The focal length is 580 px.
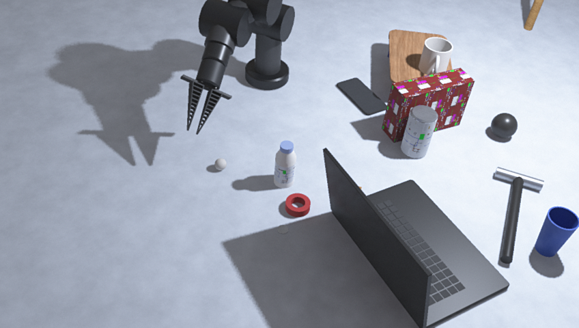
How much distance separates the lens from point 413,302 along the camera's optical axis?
1073 millimetres

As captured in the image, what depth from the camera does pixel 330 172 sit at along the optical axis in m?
1.175

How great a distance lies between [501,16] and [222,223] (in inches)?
51.83

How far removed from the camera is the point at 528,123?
62.64 inches

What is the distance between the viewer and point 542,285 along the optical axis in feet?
3.948

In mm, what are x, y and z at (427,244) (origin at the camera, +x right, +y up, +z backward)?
(292, -172, -1242)

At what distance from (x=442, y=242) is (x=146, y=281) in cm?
62.0

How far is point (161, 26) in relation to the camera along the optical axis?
181.6 cm

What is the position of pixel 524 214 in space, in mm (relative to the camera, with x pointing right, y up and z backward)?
(541, -115, -1345)

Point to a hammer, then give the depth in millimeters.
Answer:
[514,207], 1323 millimeters

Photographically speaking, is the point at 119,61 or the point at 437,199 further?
the point at 119,61

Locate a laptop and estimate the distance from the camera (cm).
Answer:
(427, 238), 125.7 cm

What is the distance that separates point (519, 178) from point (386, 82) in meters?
0.478

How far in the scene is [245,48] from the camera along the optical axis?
1.760 meters

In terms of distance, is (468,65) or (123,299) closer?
(123,299)

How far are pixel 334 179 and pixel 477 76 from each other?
79.5 cm

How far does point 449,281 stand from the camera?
117.7cm

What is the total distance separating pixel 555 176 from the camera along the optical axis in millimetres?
1444

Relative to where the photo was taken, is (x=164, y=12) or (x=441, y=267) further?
(x=164, y=12)

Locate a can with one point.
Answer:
[418, 131]
